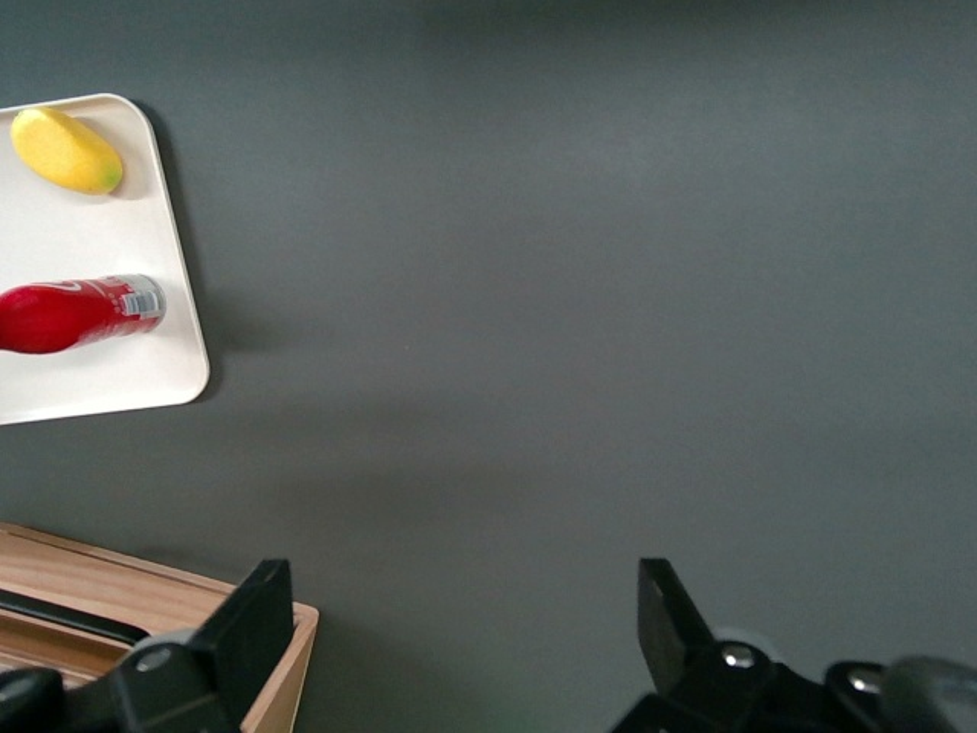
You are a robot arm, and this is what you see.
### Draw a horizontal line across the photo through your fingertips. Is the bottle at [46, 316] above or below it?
above

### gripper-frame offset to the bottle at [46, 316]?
left 10.7 in / up 2.3 in / forward 8.6 in

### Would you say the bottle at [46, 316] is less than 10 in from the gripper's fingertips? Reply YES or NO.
NO

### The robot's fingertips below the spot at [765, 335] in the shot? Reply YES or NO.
YES

